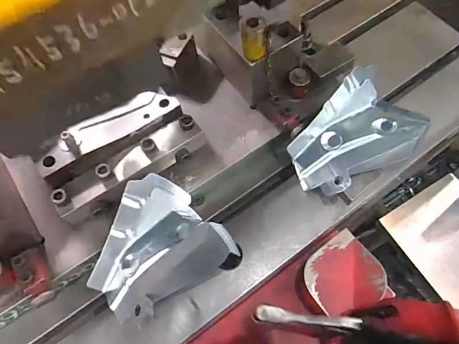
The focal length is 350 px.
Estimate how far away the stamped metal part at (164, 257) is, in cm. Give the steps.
Opposite edges: (120, 321), (218, 223)
Physical size ≈ 20.8 cm
Size in pixels = √((218 - 120)² + (321 - 223)²) = 139 px
Depth = focal length × physical size / size in pixels = 350 × 20.8 / 139 = 52.4 cm
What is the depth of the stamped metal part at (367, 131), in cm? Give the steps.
Opposite edges: (385, 101), (305, 191)
Physical size ≈ 20.8 cm
Size in pixels = √((385 - 305)² + (191 - 101)²) = 120 px
Depth = focal length × physical size / size in pixels = 350 × 20.8 / 120 = 60.7 cm
